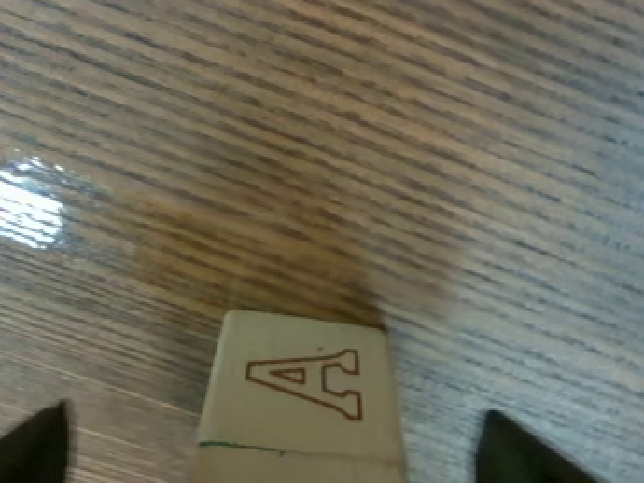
What would you say the width of the top block is in meters?
Answer: roughly 0.029 m
How far from the camera would you say the top block is in meters?
Answer: roughly 0.093 m
